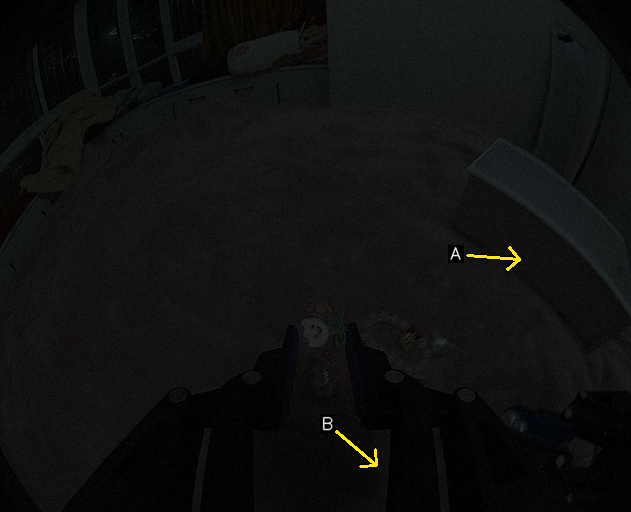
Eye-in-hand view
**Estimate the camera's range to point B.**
0.141 m.

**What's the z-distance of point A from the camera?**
0.222 m.

